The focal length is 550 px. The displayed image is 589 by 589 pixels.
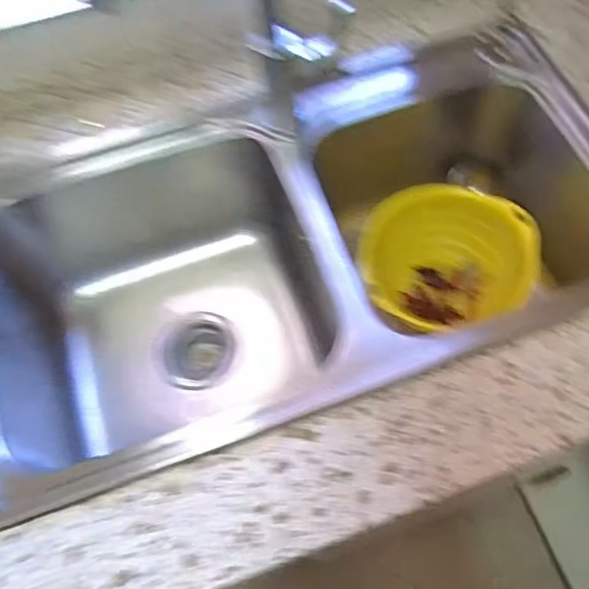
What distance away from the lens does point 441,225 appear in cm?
76.1

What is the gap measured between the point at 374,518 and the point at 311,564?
2.620 ft

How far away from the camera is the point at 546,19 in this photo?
0.74 meters

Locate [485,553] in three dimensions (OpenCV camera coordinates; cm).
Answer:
(39.9, 54.0, 109.1)

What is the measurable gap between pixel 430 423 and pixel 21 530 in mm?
370

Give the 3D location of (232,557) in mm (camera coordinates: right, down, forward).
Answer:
(-51, 218, 449)

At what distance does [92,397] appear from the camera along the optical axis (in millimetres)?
730

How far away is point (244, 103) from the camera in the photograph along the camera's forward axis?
674mm

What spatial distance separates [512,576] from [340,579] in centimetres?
35.6

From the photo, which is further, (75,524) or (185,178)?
(185,178)

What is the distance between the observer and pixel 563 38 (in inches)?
27.66

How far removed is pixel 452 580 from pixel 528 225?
0.80 metres

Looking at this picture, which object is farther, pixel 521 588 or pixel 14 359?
pixel 521 588

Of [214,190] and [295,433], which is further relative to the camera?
[214,190]

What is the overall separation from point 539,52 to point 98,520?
69.7 cm

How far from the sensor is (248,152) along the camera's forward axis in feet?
2.65

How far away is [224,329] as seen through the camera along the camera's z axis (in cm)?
76.4

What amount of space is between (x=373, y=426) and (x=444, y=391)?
0.07 m

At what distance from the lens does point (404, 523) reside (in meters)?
1.15

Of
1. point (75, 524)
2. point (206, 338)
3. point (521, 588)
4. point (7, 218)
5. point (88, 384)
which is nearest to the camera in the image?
point (75, 524)

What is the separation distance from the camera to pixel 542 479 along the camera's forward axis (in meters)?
0.96

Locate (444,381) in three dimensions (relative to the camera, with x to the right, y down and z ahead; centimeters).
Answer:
(14.0, 8.1, 49.8)

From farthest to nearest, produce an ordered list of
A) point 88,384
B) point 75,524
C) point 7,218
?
1. point 88,384
2. point 7,218
3. point 75,524
